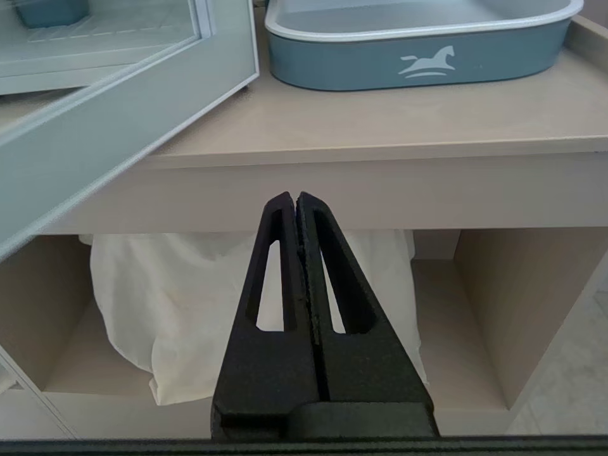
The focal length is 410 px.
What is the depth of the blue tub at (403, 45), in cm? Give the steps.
Actual size ≈ 31.3 cm
Edges: (269, 45), (562, 45)
Apparent size = 562 - 269 = 293 px
Depth = focal length · actual size / apparent size = 410 · 31.3 / 293 = 43.8 cm
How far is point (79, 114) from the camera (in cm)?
28.1
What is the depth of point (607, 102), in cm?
38.2
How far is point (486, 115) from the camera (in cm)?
38.3
